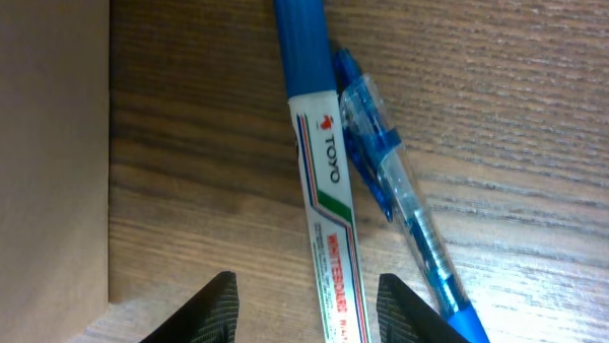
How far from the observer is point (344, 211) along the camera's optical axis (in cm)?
10.1

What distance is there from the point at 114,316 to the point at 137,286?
0.062 feet

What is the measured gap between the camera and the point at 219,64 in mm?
114

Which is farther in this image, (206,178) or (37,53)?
(206,178)

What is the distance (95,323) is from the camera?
142 millimetres

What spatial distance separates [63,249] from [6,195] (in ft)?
0.09

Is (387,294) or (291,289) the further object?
(291,289)

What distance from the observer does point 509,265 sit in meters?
0.11

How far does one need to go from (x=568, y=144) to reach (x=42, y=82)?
15.9cm

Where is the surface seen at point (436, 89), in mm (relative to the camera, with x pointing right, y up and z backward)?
(42, 26, -104)

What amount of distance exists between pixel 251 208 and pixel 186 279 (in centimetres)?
4.1

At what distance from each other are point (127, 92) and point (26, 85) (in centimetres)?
3.4

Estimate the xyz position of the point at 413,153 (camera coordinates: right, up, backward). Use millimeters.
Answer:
(36, 6, -108)

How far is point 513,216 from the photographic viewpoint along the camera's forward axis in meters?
0.11

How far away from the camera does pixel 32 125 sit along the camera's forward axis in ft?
0.31

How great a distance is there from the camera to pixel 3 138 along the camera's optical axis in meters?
0.09

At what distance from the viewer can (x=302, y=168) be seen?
10.1 centimetres

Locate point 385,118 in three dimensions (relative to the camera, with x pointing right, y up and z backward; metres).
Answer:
(0.025, 0.016, -0.100)

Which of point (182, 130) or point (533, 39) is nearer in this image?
point (533, 39)

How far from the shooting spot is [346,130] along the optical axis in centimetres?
10.4

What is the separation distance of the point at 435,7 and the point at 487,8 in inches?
0.60
